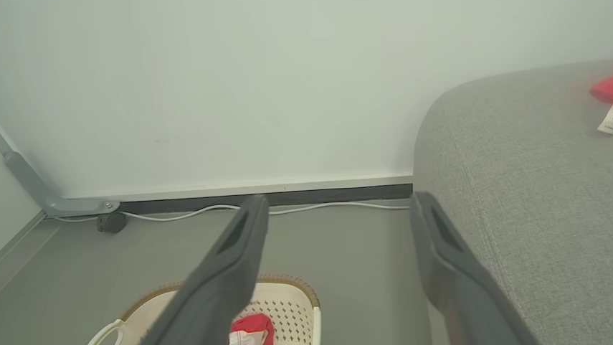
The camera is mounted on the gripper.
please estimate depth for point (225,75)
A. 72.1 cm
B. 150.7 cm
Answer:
A
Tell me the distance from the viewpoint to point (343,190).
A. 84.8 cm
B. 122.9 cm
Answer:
A
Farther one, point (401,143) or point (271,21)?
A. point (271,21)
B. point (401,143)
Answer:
B
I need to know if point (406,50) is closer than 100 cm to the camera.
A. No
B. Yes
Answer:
B
